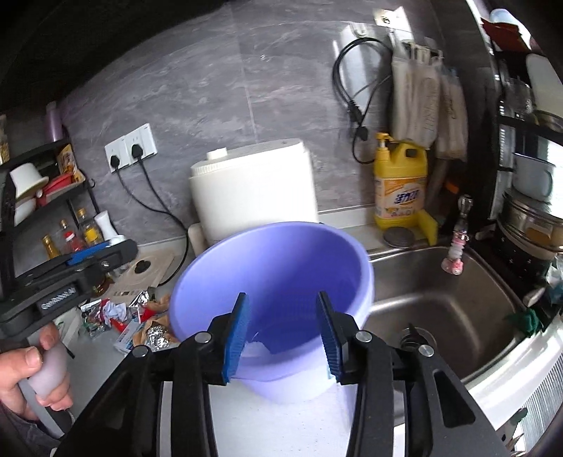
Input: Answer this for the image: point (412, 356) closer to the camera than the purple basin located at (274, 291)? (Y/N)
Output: Y.
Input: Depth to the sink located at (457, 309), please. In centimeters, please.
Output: Around 39 centimeters.
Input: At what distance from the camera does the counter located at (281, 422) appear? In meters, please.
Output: Around 0.20 meters.
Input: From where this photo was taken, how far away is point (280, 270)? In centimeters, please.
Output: Around 30 centimeters.
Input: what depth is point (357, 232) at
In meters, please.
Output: Around 0.54 meters.
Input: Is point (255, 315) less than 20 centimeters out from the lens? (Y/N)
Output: N.
